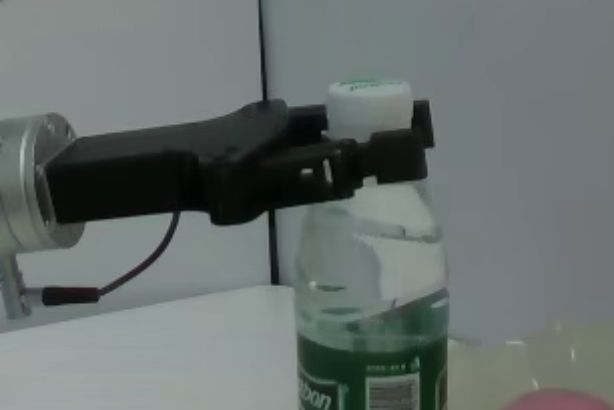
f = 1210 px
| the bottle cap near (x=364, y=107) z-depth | 47.0 centimetres |
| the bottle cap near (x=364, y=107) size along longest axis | 3.3 centimetres |
